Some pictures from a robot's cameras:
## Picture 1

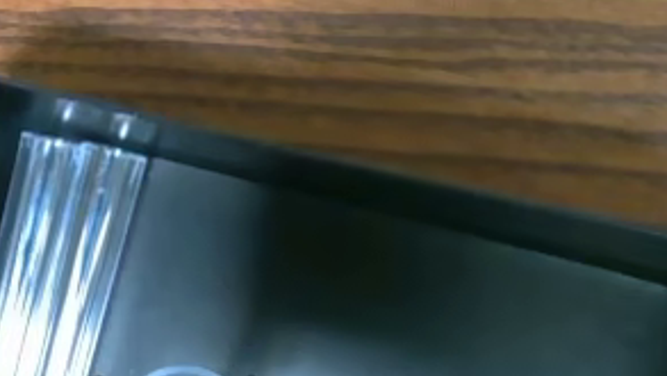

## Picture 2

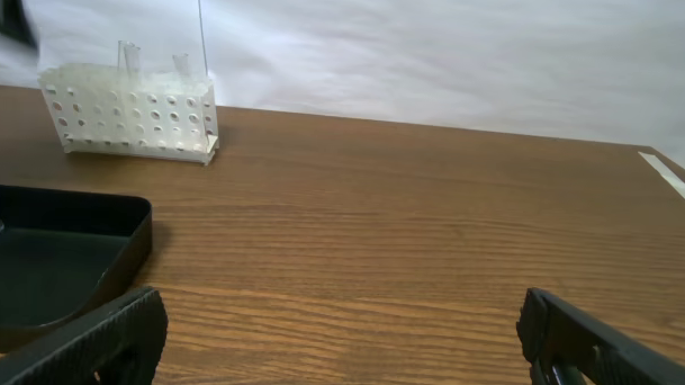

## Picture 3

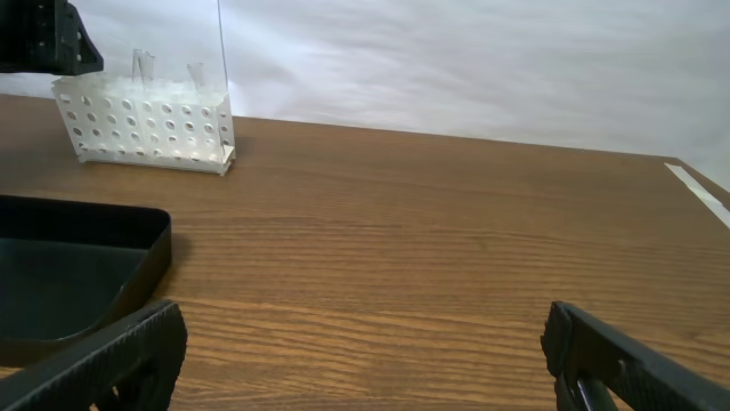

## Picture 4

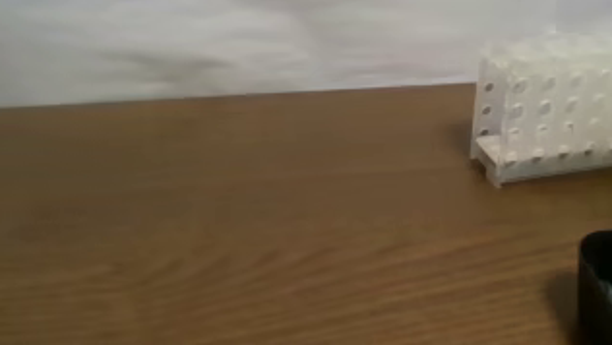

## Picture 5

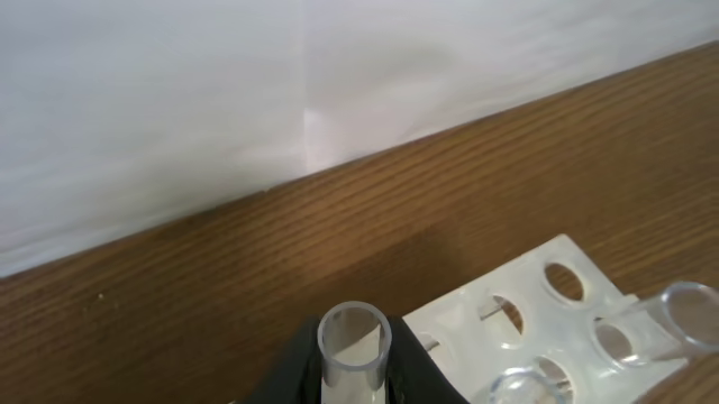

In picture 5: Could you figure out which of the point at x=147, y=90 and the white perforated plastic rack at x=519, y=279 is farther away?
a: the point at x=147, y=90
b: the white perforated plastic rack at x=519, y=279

a

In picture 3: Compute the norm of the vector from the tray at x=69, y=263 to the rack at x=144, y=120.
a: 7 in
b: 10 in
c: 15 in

a

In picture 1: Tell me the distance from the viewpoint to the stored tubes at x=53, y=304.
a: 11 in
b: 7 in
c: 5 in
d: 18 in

b

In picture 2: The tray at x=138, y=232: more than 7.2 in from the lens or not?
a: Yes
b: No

a

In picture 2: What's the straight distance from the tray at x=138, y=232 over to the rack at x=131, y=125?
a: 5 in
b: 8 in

b

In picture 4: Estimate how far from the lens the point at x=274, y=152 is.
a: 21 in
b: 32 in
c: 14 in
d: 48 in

a

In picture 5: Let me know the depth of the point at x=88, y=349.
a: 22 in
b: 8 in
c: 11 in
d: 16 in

b

